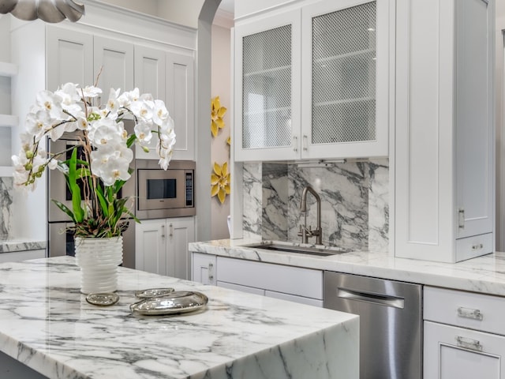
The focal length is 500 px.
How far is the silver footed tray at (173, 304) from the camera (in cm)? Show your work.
Edges: (129, 308), (208, 298)
Physical size ≈ 22.4 cm
Size in pixels = √((208 - 129)² + (308 - 298)²) = 80 px
Depth = focal length · physical size / size in pixels = 500 · 22.4 / 80 = 140.0 cm
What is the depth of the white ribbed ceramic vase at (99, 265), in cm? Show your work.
Edges: (98, 237), (98, 293)
Physical size ≈ 18.0 cm
Size in pixels = 293 - 237 = 56 px
Depth = focal length · physical size / size in pixels = 500 · 18.0 / 56 = 160.7 cm
